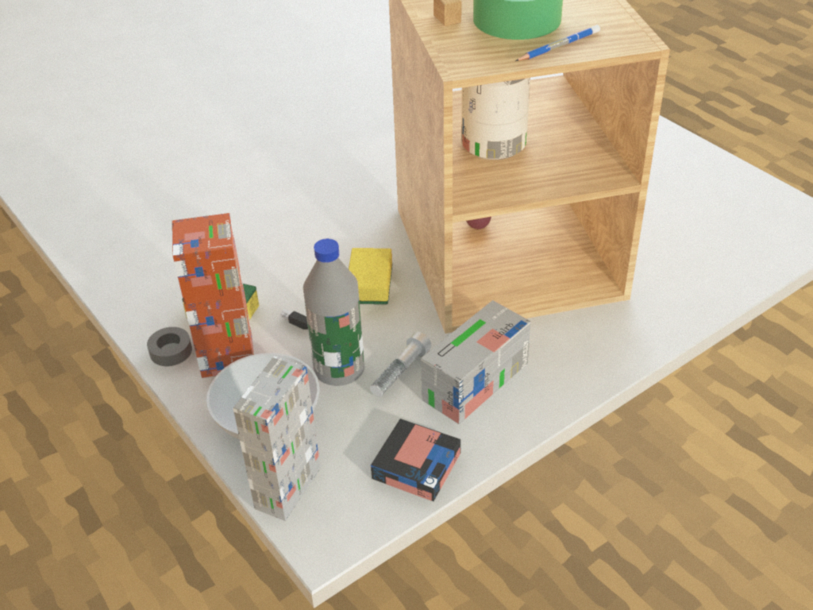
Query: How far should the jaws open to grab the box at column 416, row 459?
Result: 0.09 m
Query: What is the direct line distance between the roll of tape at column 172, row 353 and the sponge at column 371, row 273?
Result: 0.30 m
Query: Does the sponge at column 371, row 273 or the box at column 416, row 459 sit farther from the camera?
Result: the sponge
